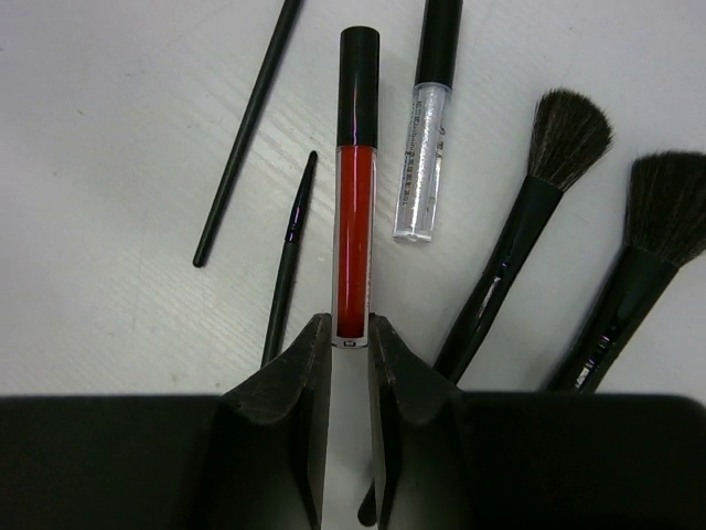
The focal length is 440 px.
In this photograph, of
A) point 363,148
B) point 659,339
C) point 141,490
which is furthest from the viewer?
point 659,339

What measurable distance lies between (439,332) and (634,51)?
0.129 metres

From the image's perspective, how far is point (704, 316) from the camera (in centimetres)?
16.0

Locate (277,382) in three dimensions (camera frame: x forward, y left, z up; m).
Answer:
(0.086, 0.014, -0.024)

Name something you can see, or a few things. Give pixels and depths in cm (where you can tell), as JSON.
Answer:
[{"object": "black cap", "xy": [357, 94], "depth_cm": 12.9}, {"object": "clear glitter tube", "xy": [426, 144]}]

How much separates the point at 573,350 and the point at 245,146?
0.143m

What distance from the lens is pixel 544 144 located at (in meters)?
0.156

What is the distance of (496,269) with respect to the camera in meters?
0.157

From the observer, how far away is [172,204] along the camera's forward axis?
0.551ft

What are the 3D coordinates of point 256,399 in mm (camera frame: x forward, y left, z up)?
(76, 16, -24)

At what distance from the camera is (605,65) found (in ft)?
0.533

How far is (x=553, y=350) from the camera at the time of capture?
0.532 ft

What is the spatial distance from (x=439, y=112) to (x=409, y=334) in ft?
0.269

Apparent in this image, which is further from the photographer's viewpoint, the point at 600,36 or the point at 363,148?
the point at 600,36

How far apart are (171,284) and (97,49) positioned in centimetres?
9.8

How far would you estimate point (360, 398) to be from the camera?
0.541ft

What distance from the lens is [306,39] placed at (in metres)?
0.167

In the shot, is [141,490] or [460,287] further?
[460,287]
